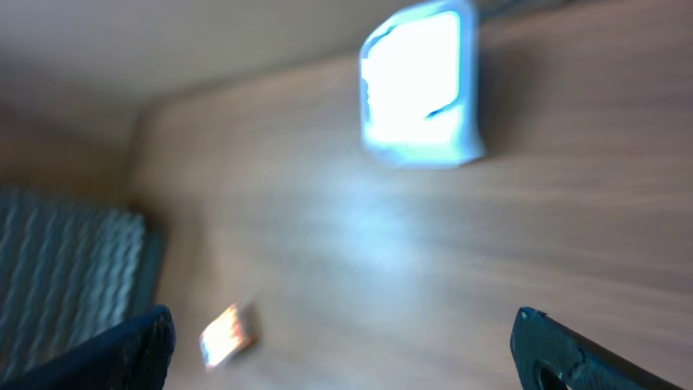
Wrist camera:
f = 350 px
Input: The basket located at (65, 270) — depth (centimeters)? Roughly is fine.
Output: Close to 53 centimeters.
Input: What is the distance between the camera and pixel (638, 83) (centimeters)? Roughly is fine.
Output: Close to 27 centimeters.
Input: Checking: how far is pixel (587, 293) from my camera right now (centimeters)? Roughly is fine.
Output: I'd say 26 centimeters.
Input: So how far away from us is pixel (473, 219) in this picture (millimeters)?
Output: I'd say 322 millimeters.
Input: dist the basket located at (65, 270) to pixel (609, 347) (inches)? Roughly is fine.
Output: My estimate is 27 inches.
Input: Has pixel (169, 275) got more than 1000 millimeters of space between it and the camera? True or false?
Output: False
